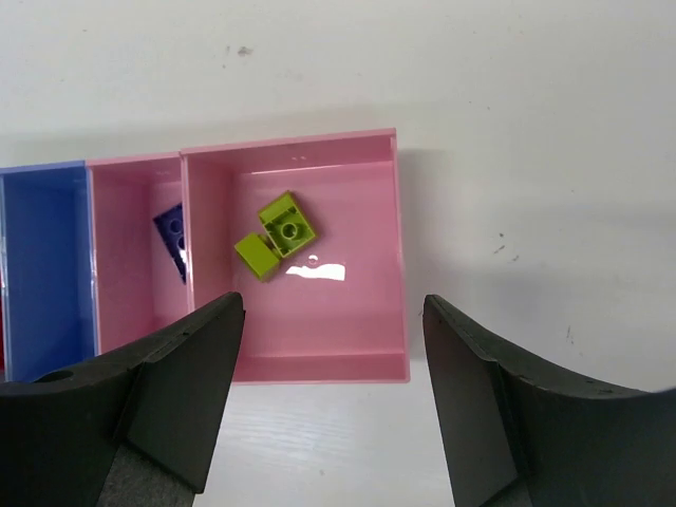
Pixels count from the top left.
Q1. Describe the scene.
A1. Pink and blue open containers sit side by side on a white, slightly marked surface. Two green toy bricks lie in the wider pink container, and a dark blue or purple one is in the narrower pink container. Two dark gripper fingers reach in from the bottom of the view.

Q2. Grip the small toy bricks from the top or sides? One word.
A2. Sides

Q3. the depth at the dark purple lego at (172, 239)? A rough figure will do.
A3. About 35 centimetres

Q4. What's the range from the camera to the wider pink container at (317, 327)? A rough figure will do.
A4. About 35 centimetres

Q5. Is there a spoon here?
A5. No, there is no spoon in view.

